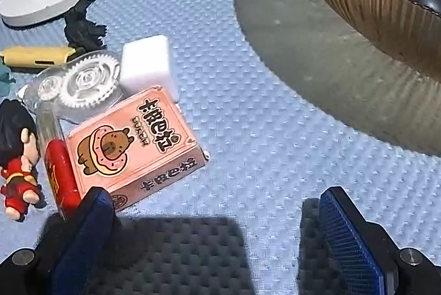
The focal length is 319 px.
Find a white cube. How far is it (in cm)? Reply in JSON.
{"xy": [148, 61], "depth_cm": 15.4}
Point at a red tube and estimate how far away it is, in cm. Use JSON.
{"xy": [64, 175], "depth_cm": 12.7}
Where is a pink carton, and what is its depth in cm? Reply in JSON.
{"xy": [138, 144], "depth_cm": 13.0}
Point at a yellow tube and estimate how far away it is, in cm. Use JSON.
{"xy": [35, 57], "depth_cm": 19.5}
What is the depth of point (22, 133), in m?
0.145
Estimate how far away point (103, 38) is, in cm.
21.5
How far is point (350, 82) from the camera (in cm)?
15.9
